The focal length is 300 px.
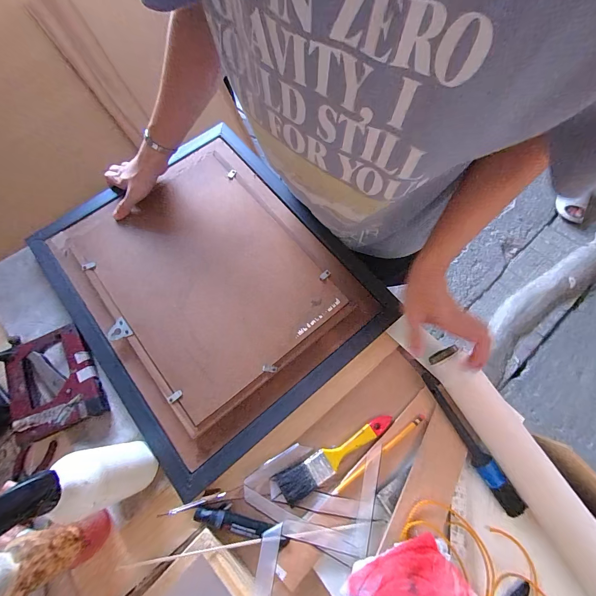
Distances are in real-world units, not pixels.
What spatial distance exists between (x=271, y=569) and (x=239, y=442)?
156mm

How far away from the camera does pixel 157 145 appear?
491 mm

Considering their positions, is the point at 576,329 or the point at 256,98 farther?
the point at 576,329

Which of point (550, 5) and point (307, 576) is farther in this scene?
point (307, 576)

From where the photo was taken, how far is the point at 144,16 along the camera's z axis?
3.502 feet

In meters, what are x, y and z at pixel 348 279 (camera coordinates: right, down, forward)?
(0.087, -0.031, 0.520)

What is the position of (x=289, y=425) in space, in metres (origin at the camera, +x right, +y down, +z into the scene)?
(-0.013, 0.198, 0.464)

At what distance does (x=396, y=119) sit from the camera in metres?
0.230

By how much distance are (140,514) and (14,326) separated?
1.261 ft

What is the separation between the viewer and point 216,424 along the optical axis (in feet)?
1.470

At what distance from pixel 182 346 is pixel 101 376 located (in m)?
0.145

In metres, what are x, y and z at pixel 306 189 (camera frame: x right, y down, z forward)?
(0.012, -0.151, 0.416)

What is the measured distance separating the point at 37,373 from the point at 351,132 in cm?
58.9

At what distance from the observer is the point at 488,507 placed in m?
0.432

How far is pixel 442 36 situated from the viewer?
0.172 meters

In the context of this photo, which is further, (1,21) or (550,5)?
(1,21)

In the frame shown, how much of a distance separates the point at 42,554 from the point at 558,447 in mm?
659

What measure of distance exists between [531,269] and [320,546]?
1.499 metres

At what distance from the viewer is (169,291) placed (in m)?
0.513

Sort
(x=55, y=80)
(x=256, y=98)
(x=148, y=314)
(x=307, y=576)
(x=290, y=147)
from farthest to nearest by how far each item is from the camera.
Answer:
1. (x=55, y=80)
2. (x=148, y=314)
3. (x=307, y=576)
4. (x=290, y=147)
5. (x=256, y=98)

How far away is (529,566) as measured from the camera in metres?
0.412

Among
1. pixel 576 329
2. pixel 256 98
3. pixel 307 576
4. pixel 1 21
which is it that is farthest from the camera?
pixel 576 329

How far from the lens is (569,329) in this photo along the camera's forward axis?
139.2 centimetres
